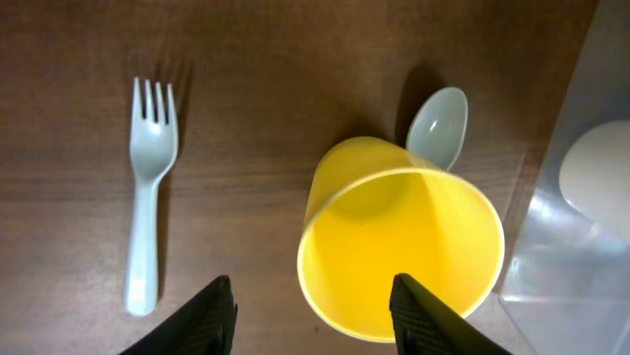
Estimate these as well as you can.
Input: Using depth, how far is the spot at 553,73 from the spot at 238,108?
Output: Around 17.7 cm.
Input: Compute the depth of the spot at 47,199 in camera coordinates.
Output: Depth: 19.3 cm.
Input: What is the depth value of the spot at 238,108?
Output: About 17.8 cm from the camera.
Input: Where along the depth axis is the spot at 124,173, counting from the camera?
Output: 18.9 cm.
